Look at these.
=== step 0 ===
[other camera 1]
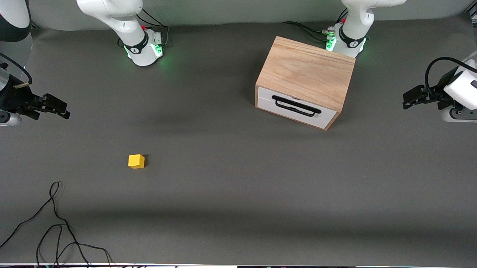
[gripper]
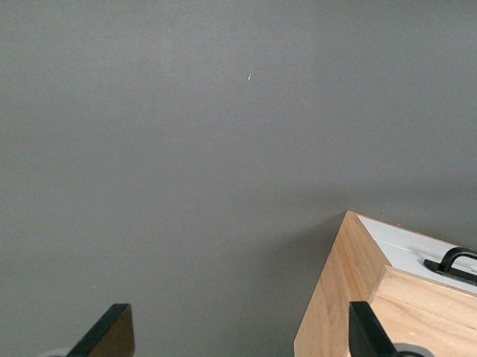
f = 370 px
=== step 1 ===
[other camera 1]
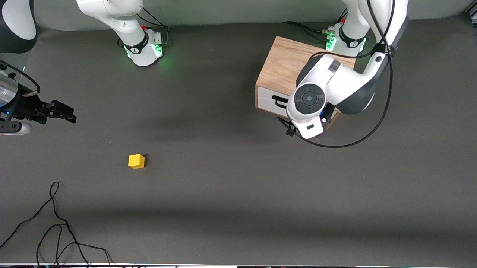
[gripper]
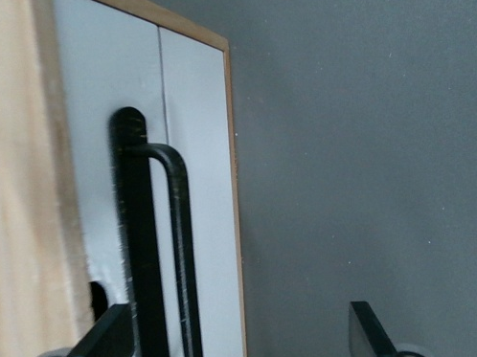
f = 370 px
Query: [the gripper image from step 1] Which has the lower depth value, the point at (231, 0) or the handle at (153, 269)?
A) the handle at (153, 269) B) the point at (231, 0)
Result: A
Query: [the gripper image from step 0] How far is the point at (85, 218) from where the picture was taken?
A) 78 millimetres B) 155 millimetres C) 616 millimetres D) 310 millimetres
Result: C
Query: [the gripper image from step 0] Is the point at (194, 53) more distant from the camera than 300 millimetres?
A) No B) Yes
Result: B
